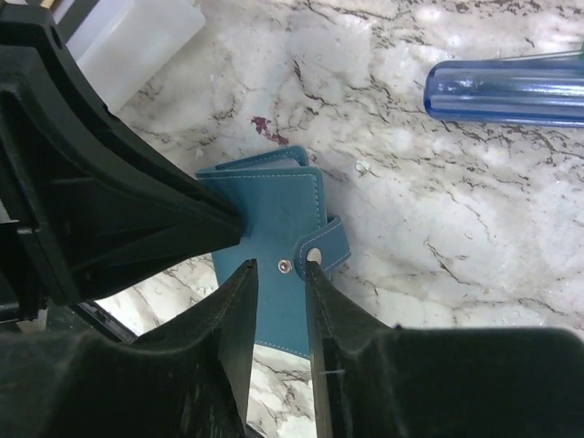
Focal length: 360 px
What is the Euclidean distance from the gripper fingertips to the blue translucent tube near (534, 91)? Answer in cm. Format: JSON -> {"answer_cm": 11.7}
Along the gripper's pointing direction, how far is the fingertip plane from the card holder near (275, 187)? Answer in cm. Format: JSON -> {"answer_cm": 4.6}
